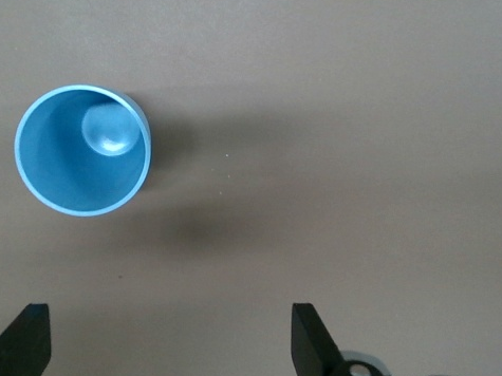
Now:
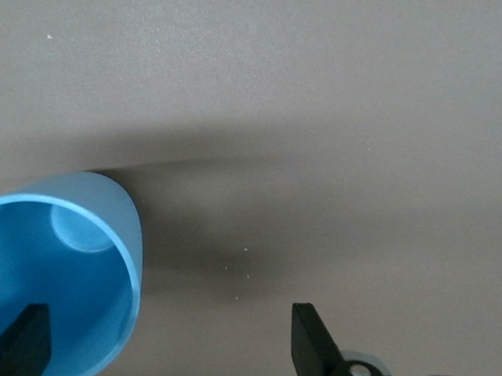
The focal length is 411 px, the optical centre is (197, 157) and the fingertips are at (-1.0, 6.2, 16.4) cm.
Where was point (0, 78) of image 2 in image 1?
[43, 23]
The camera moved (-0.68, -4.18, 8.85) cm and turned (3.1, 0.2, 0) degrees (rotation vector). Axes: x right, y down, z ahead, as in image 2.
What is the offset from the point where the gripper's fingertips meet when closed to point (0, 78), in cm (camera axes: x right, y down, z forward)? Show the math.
Match in image 1: (43, 23)
Lens distortion: small
With the camera's turn undone = (43, 23) rotated by (-3.1, -0.2, 0) degrees = (44, 47)
Shift in x = 44 − 0 = 44 px
Pixels from centre = 44 − 197 = -153 px
Depth = (focal length × move right − pixels from centre × move ahead) ÷ shift = (411 × (-0.68) − (-153) × 8.85) ÷ 44 = (-279.48 − (-1354.05)) ÷ 44 = 1074.57 ÷ 44 = 24.4 cm
Right of the camera ≈ -11.8 cm
Down from the camera ≈ -4.7 cm
Offset = (right, down, depth) − fingertips = (-11.8, -4.7, 24.4) − (-1.0, 6.2, 16.4) = (-10.8, -10.9, 8.0) cm
Would the fingertips close on that exact spot? no
